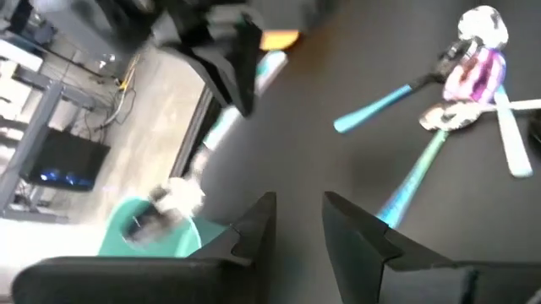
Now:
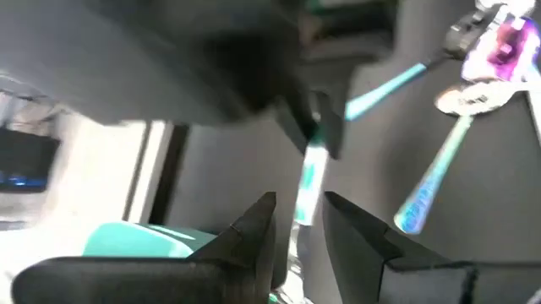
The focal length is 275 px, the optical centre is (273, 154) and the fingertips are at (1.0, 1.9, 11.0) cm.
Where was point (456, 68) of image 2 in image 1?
[438, 90]
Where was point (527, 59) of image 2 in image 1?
[494, 84]
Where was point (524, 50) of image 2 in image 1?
[491, 76]
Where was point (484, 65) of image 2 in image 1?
[459, 88]
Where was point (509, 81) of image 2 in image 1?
[479, 102]
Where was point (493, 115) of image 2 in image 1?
[467, 132]
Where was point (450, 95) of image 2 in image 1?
[431, 114]
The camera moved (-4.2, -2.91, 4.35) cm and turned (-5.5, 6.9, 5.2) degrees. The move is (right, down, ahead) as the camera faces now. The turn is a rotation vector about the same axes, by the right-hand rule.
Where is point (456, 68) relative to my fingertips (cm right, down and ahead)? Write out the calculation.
Same point in image 1: (438, 90)
Lens distortion: small
With the camera's turn undone = (438, 90) rotated by (5.5, -6.9, -5.2) degrees = (393, 53)
Shift in x = 393 - 456 = -63 px
Pixels from centre = 393 - 273 = 120 px
Depth = (focal length * move right - pixels from centre * move ahead) / shift = (275 * (-4.2) - 120 * 4.35) / (-63) = (-1155 - 522) / (-63) = -1677 / (-63) = 26.6 cm
Right of the camera ≈ 18.0 cm
Down from the camera ≈ -8.5 cm
Offset = (right, down, depth) - fingertips = (18.0, -8.5, 26.6) - (1.0, 1.9, 11.0) = (17.0, -10.4, 15.6) cm
If I closed now, would that point be between the fingertips? no
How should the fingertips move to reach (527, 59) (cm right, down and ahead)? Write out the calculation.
Same point in image 1: (494, 84)
Lens distortion: small
With the camera's turn undone = (494, 84) rotated by (5.5, -6.9, -5.2) degrees = (442, 45)
Shift in x = 442 - 527 = -85 px
Pixels from centre = 442 - 273 = 169 px
Depth = (focal length * move right - pixels from centre * move ahead) / shift = (275 * (-4.2) - 169 * 4.35) / (-85) = (-1155 - 735.15) / (-85) = -1890.15 / (-85) = 22.2 cm
Right of the camera ≈ 20.8 cm
Down from the camera ≈ -7.8 cm
Offset = (right, down, depth) - fingertips = (20.8, -7.8, 22.2) - (1.0, 1.9, 11.0) = (19.8, -9.7, 11.2) cm
If I closed now, would that point be between the fingertips? no
